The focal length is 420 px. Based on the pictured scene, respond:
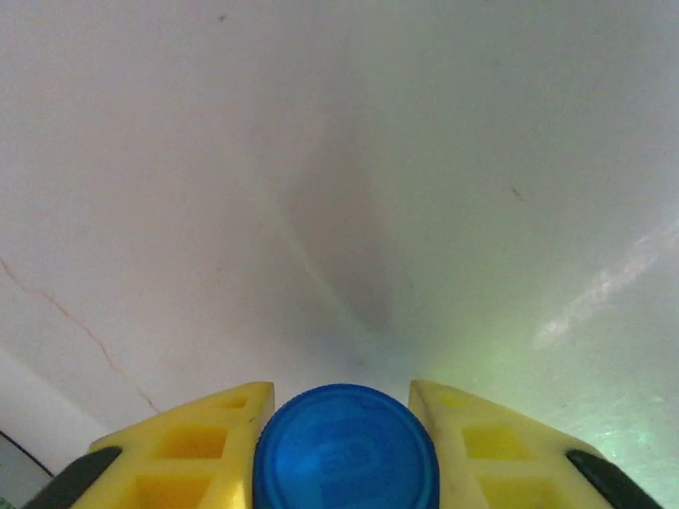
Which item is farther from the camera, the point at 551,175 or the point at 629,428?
the point at 629,428

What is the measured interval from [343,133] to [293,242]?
0.03 m

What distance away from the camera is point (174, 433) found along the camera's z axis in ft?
0.23

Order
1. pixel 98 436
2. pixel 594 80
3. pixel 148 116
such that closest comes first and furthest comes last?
pixel 594 80 < pixel 148 116 < pixel 98 436

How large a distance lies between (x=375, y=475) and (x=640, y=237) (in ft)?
0.18

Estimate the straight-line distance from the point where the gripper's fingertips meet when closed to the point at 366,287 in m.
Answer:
0.03

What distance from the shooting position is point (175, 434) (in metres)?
0.07

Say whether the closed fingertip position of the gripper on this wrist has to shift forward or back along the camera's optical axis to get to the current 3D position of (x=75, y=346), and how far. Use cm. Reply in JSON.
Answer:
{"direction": "forward", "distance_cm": 3.4}

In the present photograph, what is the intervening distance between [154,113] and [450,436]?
0.08 meters

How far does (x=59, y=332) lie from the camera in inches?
4.98

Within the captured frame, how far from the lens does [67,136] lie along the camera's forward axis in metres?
0.08

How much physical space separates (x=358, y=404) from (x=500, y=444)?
0.090 ft

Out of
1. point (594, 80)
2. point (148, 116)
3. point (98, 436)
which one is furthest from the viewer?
point (98, 436)

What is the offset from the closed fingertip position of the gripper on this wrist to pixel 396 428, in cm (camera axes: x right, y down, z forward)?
(0.8, -0.7, -3.1)

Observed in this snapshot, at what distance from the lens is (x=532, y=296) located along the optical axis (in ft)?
0.25

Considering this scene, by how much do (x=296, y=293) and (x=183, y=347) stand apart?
4.3cm

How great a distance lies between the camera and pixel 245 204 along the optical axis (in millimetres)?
81

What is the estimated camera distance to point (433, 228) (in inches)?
2.87

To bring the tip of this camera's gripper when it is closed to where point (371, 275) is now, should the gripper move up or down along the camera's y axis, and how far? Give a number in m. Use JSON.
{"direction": "up", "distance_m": 0.030}

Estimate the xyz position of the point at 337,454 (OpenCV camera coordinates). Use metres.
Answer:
(0.000, 0.030, 0.062)

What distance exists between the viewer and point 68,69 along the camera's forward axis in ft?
0.24

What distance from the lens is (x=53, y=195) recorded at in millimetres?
94

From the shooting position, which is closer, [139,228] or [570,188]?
[570,188]

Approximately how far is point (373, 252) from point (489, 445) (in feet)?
0.13

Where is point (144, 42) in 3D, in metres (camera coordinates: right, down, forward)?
(-0.032, -0.035, 0.068)

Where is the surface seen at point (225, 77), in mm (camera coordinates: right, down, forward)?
(-18, -29, 68)

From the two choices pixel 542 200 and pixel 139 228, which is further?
pixel 139 228
